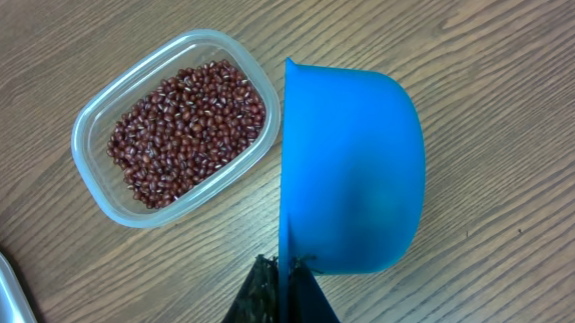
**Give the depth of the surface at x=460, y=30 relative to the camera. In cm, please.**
30.0 cm

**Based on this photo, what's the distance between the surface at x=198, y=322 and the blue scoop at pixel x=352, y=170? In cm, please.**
27.5 cm

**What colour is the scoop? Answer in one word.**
Blue

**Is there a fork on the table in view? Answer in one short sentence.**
No, there is no fork in view.

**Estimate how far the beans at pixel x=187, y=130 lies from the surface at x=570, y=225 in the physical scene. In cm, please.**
33.4 cm

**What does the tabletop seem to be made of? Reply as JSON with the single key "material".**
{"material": "wood"}

